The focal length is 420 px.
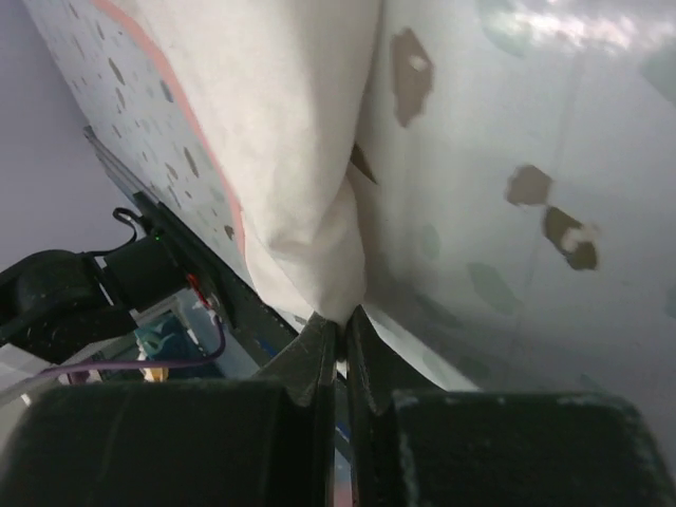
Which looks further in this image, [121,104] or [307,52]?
[121,104]

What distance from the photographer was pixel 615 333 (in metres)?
0.080

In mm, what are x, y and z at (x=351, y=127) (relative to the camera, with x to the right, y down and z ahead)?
(1, -32, 100)

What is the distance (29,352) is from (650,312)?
0.397 metres

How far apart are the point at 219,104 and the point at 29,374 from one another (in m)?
0.339

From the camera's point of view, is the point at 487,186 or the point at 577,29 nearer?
the point at 577,29

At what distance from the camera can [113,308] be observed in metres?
0.349

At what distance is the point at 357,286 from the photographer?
13.2cm

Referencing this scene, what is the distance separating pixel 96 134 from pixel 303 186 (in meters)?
0.539

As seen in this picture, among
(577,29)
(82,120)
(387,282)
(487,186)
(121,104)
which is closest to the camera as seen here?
(577,29)

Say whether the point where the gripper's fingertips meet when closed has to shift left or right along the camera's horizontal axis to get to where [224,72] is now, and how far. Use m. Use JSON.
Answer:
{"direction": "left", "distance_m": 0.030}

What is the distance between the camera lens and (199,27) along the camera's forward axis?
10.6 centimetres

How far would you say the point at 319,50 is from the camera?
8.6 centimetres

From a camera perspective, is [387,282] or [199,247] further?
[199,247]

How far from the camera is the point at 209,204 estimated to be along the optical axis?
0.267 meters

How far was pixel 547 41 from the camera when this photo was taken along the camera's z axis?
63 mm

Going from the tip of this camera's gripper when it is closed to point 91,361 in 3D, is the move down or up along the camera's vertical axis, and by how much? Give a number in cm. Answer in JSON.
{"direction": "down", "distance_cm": 7.1}

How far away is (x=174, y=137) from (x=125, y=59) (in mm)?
56

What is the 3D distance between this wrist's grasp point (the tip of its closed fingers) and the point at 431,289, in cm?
3.9

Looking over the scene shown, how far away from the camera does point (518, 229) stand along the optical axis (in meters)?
0.086

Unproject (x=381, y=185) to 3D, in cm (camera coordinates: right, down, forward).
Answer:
(1.0, -2.0, 11.4)

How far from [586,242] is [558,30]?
0.036 meters

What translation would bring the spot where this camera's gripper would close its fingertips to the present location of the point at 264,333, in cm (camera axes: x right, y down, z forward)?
(-6.2, 3.8, 17.1)

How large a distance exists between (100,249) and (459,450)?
746 mm

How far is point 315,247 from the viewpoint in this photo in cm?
11.8

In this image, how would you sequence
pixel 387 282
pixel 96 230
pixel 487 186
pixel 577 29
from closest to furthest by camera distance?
pixel 577 29
pixel 487 186
pixel 387 282
pixel 96 230

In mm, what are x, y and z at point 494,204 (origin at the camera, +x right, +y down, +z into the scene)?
(31, -12, 87)
